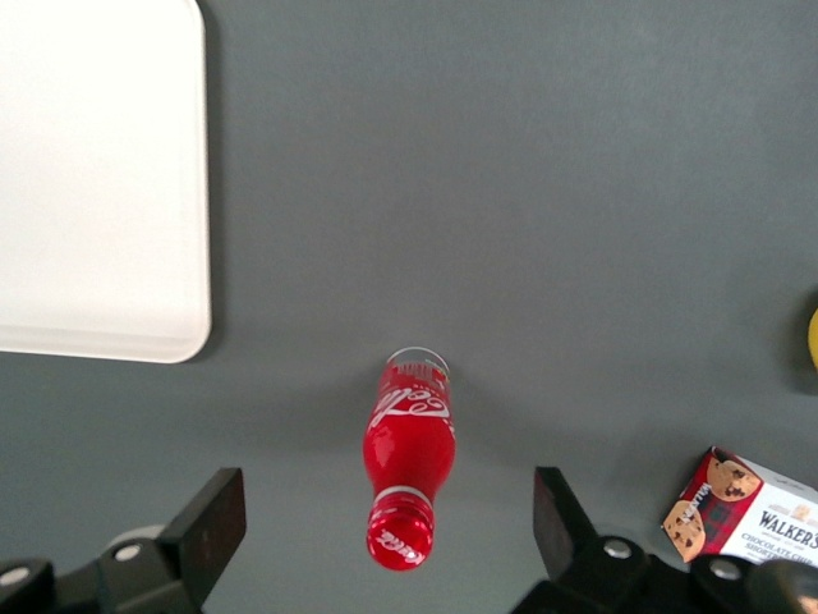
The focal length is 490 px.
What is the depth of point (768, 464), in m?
0.39
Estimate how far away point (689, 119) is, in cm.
33.8
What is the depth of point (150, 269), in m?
0.36
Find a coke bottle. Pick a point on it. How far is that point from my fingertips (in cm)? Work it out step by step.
Where the fingertips would meet: at (384, 477), depth ≈ 15.5 cm
Coke bottle: at (410, 431), depth ≈ 25.7 cm
Forward = object depth - fingertip depth = 25.7 - 15.5 = 10.2 cm
Right of the fingertips ≈ 0.8 cm
Down from the fingertips ≈ 1.1 cm
Total distance = √(forward² + right² + down²) = √(10.2² + 0.8² + 1.1²) = 10.3 cm
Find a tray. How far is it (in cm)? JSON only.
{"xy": [106, 259], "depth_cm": 36.2}
